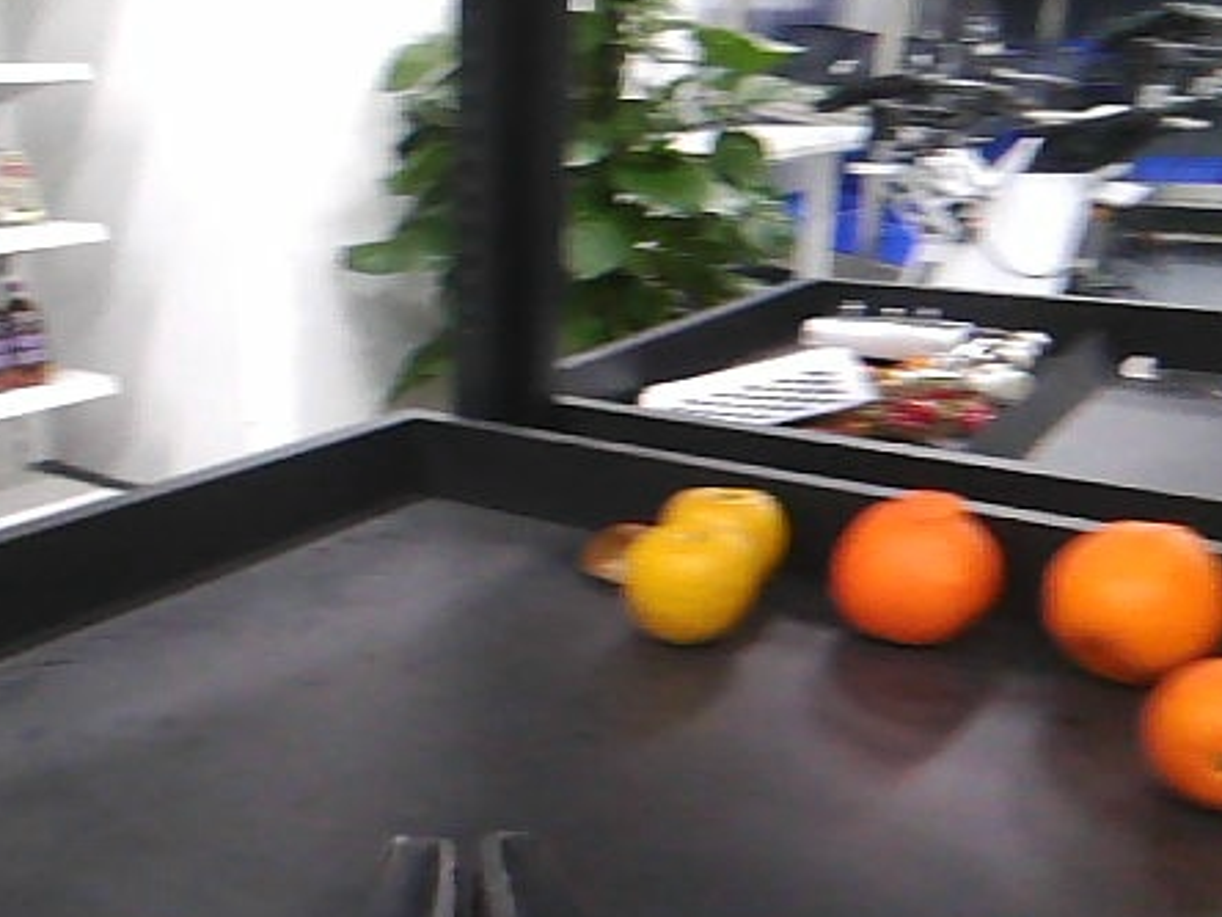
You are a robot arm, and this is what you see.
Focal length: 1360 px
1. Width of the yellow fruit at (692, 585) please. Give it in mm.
90 millimetres
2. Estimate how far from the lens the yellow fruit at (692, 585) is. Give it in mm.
861 millimetres
